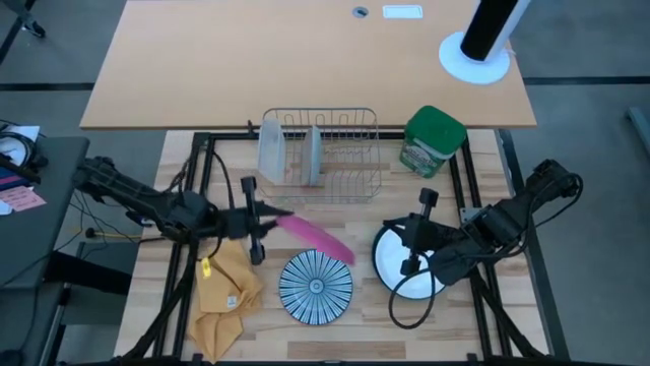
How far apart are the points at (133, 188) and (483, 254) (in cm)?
69.2
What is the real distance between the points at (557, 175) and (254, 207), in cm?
59.1
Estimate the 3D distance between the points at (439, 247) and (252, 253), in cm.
36.4
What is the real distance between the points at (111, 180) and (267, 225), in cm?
34.4
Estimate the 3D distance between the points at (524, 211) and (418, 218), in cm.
18.2
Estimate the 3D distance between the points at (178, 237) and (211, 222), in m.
0.327
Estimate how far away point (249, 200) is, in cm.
65.3
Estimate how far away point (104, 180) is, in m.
0.672
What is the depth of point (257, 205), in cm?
64.1
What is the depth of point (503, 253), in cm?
53.9
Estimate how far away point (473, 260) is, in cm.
53.1
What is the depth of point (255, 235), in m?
0.656
